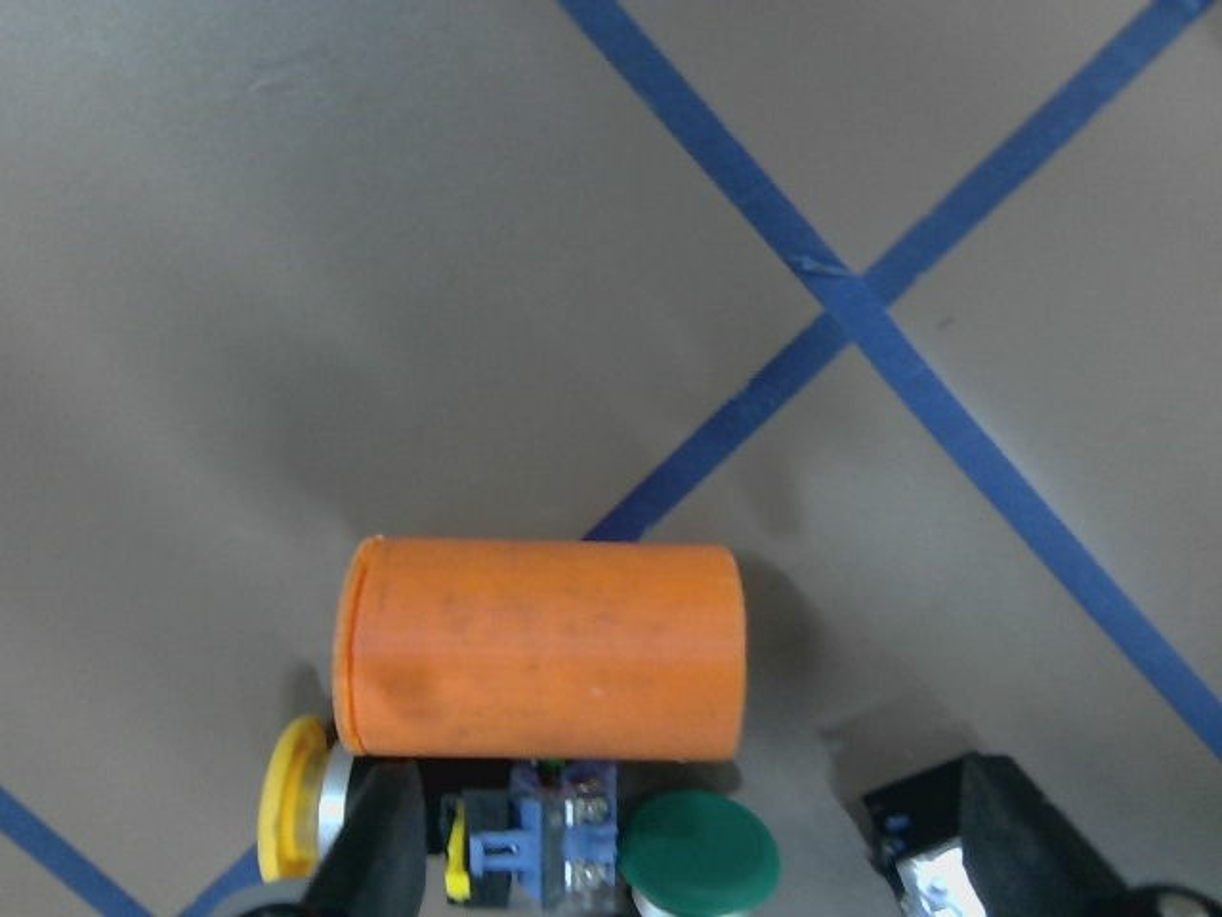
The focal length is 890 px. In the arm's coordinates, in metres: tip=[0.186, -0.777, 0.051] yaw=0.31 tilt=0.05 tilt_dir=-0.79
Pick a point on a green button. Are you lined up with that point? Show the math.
Green button: pixel (697, 854)
Spot straight below the gripper: (677, 736)
Offset right in the picture ≈ 0.006 m
Offset up in the picture ≈ -0.039 m
Picture right, in the arm's axes = (cos(yaw), sin(yaw)) = (cos(0.31), sin(0.31)) = (0.952, 0.305)
Picture up, in the arm's axes = (-sin(yaw), cos(yaw)) = (-0.305, 0.952)
Move = offset right * picture right + offset up * picture up = 0.006 * (0.952, 0.305) + (-0.039) * (-0.305, 0.952) = (0.018, -0.035) m
Target = tip + move = (0.186, -0.777) + (0.018, -0.035) = (0.204, -0.812) m
Distance to move = sqrt(0.018^2 + (-0.035)^2) = 0.039 m
Lined up (within 0.02 m)? 0.039 >= 0.02, so no
